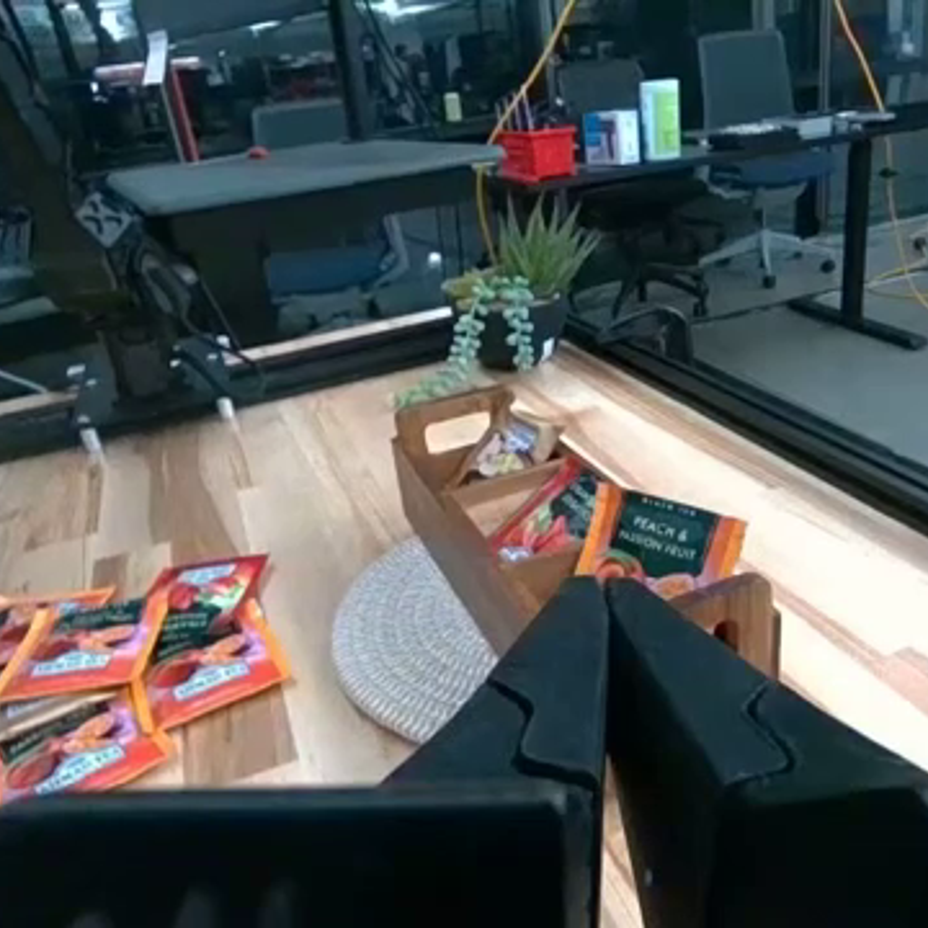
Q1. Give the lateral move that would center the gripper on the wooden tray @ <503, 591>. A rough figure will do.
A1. Measured sideways from the fingers, the position of the wooden tray @ <503, 591> is 1 inch left.

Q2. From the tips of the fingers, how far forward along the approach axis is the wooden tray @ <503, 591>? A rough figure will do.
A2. Along the tool axis, the wooden tray @ <503, 591> sits beyond the tool tip by 8 inches.

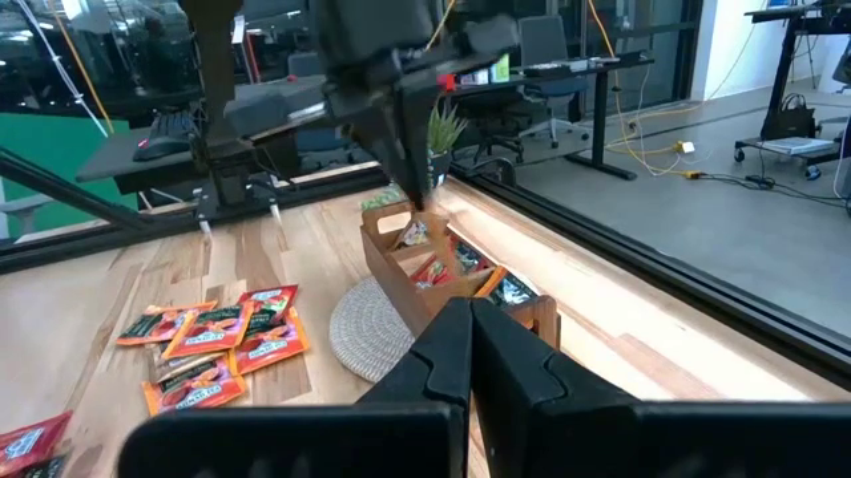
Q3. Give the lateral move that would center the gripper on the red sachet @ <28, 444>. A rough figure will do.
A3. Measured sideways from the fingers, the position of the red sachet @ <28, 444> is 12 inches left.

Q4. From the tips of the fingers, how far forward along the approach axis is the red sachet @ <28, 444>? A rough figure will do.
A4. Along the tool axis, the red sachet @ <28, 444> sits beyond the tool tip by 5 inches.

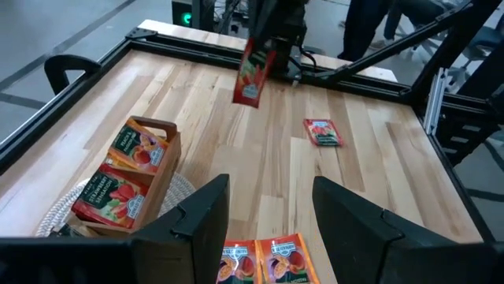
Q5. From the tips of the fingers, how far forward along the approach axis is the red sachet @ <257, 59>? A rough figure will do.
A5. Along the tool axis, the red sachet @ <257, 59> sits beyond the tool tip by 8 inches.

